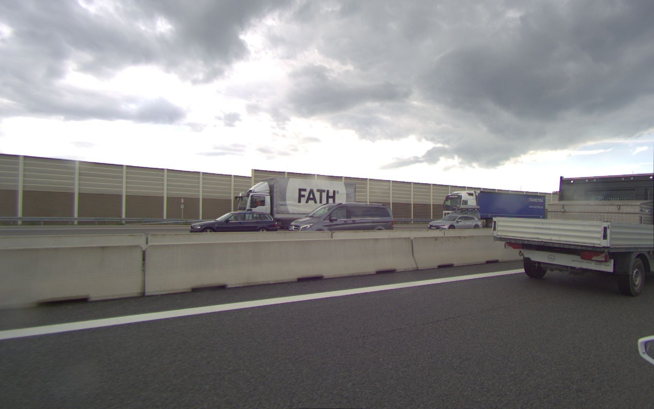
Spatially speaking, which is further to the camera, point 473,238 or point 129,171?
point 129,171

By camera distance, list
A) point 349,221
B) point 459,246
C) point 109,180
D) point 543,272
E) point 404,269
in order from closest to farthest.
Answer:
point 543,272 → point 459,246 → point 404,269 → point 349,221 → point 109,180

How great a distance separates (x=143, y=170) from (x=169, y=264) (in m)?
36.0

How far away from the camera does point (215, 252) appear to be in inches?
242

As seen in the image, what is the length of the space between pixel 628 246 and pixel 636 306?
130 centimetres

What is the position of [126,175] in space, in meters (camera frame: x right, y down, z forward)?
(-21.55, -3.21, 35.67)

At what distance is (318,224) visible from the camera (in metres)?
14.4

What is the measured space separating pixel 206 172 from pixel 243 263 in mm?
37645

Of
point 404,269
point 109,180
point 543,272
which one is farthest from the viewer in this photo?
point 109,180

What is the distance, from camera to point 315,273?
7.03 meters

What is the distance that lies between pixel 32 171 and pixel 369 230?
34.0 meters

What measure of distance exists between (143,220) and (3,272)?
28.7 meters

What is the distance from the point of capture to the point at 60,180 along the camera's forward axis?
32.1 meters

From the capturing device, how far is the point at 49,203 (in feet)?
103

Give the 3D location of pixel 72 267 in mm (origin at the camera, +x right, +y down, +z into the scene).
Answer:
(-3893, 882, 5083)

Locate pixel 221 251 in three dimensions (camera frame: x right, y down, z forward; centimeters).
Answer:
(-201, 78, 622)

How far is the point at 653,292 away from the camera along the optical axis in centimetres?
644

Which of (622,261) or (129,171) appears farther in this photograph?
(129,171)

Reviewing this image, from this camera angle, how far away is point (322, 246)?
7305mm

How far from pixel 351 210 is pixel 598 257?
10.7m

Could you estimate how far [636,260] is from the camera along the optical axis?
6.40m

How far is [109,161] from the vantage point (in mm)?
34670
